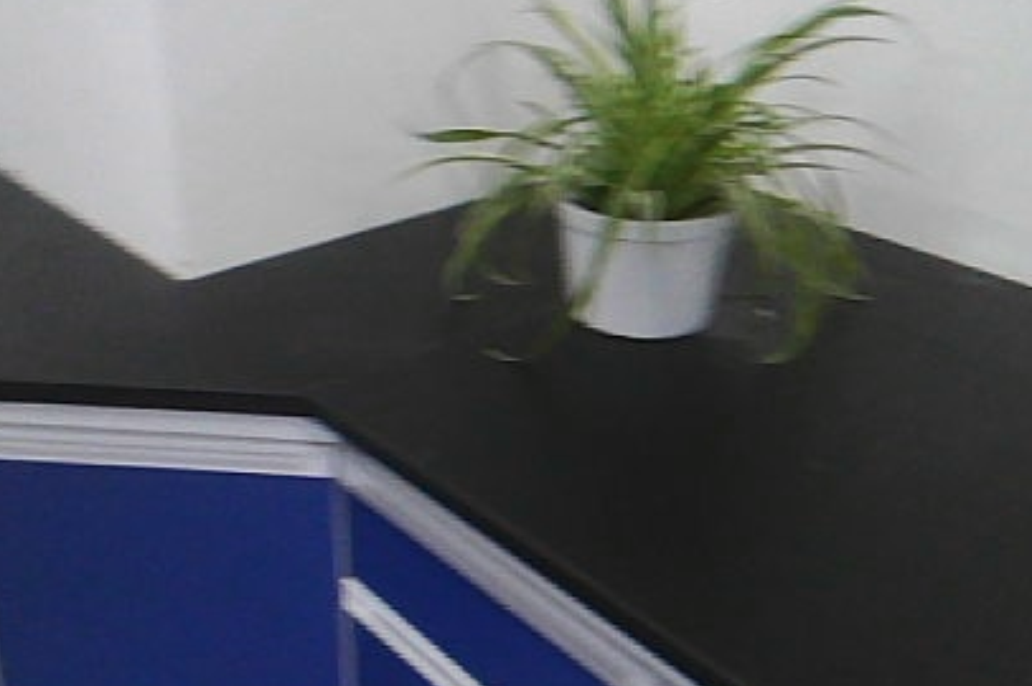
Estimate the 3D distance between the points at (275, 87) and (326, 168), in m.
0.117
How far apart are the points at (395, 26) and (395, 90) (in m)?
0.070
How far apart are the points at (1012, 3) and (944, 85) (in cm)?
11.4
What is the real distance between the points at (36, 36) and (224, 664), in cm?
78.8
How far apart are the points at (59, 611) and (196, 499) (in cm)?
22.4
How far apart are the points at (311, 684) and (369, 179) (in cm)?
56.8
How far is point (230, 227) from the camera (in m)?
1.341
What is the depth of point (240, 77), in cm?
129.1
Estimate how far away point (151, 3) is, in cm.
125.8
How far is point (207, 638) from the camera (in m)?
1.295
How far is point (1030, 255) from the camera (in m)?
1.349
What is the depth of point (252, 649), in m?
1.292
